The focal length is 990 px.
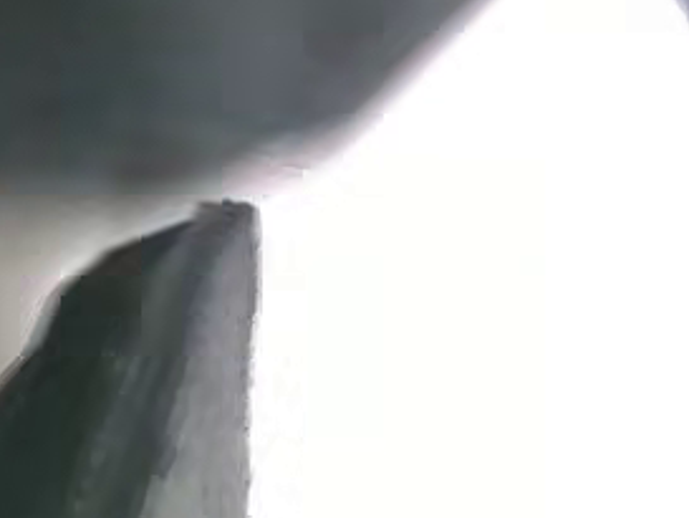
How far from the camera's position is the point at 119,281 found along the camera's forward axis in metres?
0.078

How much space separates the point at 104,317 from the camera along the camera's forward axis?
7.3 cm

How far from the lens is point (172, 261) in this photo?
0.081 metres

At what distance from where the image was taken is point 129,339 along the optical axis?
70mm
